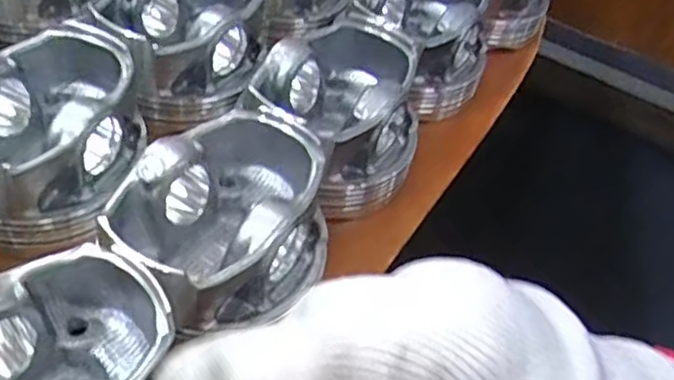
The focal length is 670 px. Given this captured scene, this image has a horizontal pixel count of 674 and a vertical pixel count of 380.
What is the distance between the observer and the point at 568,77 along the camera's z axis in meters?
0.59

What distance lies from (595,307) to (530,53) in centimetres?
38.5

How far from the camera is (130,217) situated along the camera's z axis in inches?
8.80

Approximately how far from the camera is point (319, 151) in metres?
0.24

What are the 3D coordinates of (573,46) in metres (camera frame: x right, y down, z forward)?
(0.206, -0.126, 0.596)

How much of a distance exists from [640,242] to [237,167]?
19.55 inches

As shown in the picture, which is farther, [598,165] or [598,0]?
[598,0]

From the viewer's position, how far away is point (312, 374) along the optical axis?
0.537 feet

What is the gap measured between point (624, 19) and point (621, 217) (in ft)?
2.13

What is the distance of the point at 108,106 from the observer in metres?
0.24

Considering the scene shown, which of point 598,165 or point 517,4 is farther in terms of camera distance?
point 598,165

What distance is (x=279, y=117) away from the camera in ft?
0.81

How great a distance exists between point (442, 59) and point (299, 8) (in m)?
0.08

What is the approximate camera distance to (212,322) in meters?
0.21

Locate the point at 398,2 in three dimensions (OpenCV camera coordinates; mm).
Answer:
(32, -97, 350)

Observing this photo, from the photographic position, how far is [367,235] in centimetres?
29.0

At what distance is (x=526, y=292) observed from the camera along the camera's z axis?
21.9 centimetres

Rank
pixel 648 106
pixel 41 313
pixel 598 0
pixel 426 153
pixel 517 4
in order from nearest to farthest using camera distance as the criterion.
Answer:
pixel 41 313 < pixel 426 153 < pixel 517 4 < pixel 648 106 < pixel 598 0

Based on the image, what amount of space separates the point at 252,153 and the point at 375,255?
6.8 cm

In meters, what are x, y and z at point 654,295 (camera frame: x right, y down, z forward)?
(0.299, 0.099, 0.649)

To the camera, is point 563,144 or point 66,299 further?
point 563,144

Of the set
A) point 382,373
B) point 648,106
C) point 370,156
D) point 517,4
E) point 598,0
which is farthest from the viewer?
point 598,0

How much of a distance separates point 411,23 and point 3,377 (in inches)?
10.55
